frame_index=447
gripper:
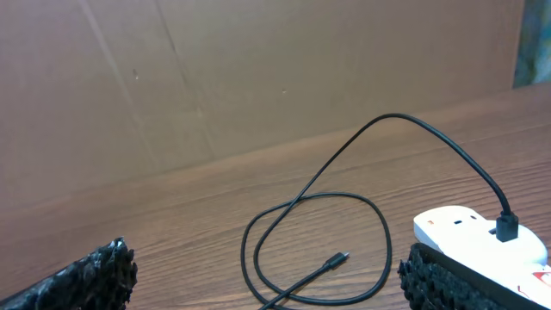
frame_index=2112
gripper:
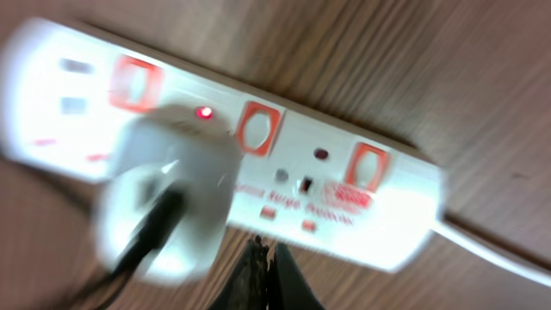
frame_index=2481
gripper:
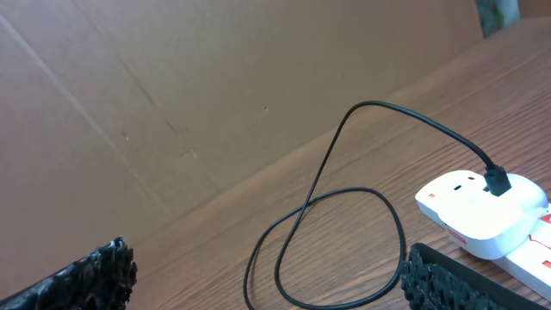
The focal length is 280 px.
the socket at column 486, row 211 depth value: 21.4 centimeters
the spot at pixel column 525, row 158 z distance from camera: 29.4 centimeters
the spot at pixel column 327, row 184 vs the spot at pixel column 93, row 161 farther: the spot at pixel column 93, row 161
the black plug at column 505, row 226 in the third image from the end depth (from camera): 20.8 centimeters
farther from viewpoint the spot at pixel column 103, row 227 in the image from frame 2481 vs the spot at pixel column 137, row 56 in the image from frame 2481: the spot at pixel column 103, row 227 in the image from frame 2481
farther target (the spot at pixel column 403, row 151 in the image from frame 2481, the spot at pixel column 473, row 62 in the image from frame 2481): the spot at pixel column 473, row 62 in the image from frame 2481
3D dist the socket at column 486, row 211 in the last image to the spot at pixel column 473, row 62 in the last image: 42.9 centimeters
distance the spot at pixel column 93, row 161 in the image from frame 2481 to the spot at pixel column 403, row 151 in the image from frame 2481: 63.2 centimeters
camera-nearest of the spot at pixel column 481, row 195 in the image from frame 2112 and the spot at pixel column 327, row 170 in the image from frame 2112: the spot at pixel column 327, row 170 in the image from frame 2112
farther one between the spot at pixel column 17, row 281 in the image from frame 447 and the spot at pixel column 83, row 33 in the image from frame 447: the spot at pixel column 83, row 33 in the image from frame 447
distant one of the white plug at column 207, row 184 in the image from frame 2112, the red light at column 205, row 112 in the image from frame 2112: the red light
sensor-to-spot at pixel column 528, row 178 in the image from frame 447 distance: 34.5 centimeters
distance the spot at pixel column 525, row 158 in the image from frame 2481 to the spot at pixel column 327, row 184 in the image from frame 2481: 24.6 centimeters
